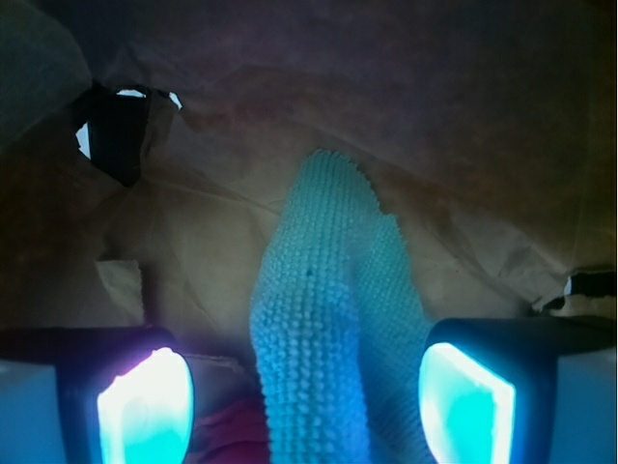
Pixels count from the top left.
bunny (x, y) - Bunny not found.
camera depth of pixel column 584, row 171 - 2.8in.
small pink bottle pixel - Small pink bottle not visible.
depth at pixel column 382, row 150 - 4.0in.
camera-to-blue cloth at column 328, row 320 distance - 2.6in.
